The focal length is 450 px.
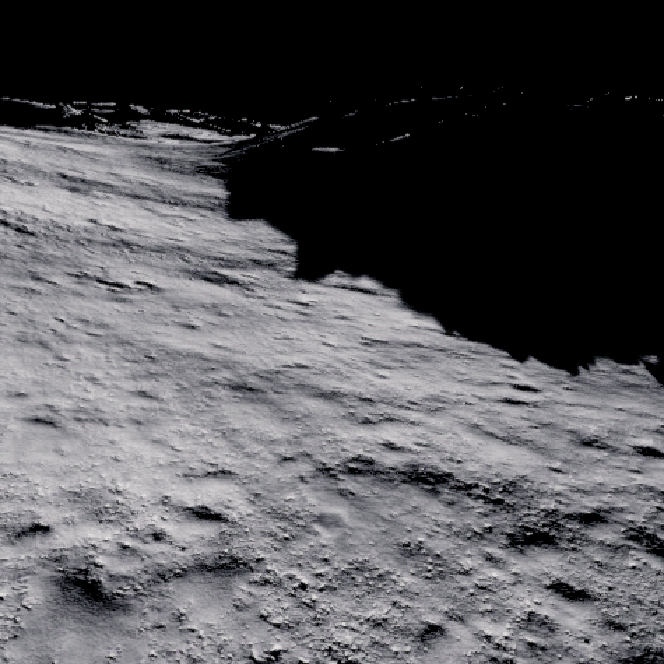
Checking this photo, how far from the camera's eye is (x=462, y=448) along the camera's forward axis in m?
9.61

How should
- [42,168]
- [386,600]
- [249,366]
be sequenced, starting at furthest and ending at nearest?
[42,168]
[249,366]
[386,600]

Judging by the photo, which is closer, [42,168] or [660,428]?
[660,428]

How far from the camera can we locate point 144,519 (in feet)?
22.8

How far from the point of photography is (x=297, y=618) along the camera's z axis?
18.7 ft

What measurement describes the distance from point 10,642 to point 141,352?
7.97 meters

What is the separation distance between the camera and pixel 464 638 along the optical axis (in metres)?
5.57

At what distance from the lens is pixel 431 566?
663 cm

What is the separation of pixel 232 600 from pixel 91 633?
1677 mm

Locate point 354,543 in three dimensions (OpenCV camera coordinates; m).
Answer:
(0.37, 3.44, 6.96)

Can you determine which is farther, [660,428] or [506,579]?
[660,428]

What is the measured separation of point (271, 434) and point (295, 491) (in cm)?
183

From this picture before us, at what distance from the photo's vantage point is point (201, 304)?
53.6ft

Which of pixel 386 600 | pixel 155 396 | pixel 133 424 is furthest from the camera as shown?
pixel 155 396

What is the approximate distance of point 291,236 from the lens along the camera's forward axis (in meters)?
29.6

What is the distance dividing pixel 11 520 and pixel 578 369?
1442 centimetres

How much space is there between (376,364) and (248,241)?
16543 mm

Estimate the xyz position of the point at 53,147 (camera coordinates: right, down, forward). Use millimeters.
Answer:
(-30075, -19673, 51774)

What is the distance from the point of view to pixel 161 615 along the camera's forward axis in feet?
18.1

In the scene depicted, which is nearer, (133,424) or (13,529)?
(13,529)

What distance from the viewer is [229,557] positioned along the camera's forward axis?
21.3ft

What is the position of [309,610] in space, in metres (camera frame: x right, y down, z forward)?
(-0.31, 3.84, 5.84)

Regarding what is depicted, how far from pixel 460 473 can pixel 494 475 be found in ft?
2.28
